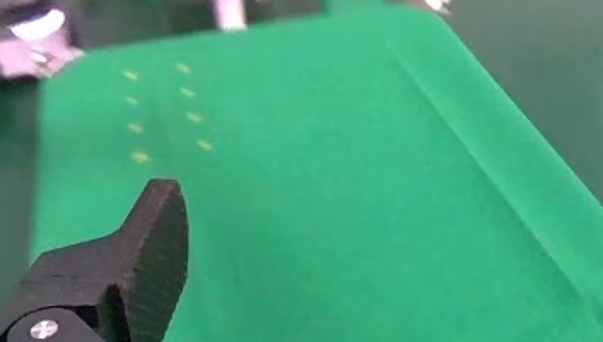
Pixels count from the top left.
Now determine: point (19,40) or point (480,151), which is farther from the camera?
point (19,40)
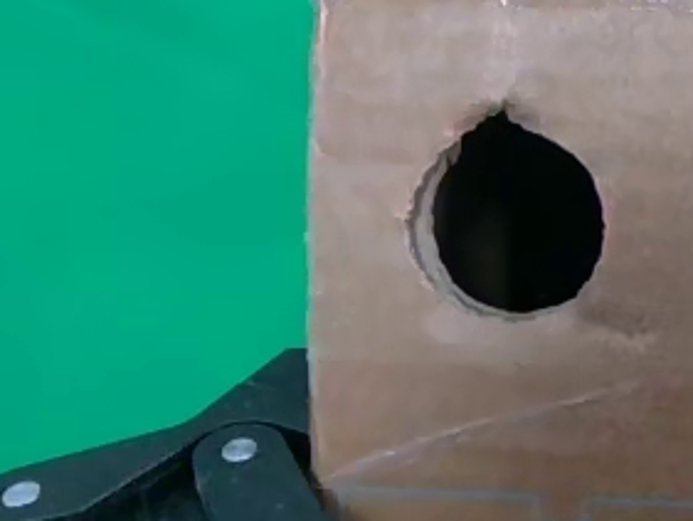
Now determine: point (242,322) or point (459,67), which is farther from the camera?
point (242,322)
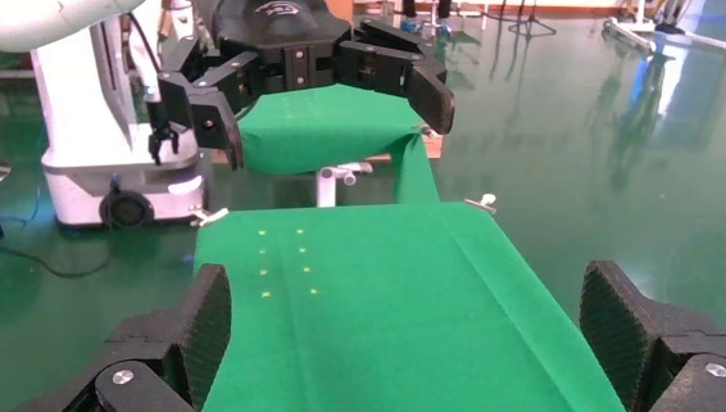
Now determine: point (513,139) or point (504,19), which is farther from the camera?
point (504,19)
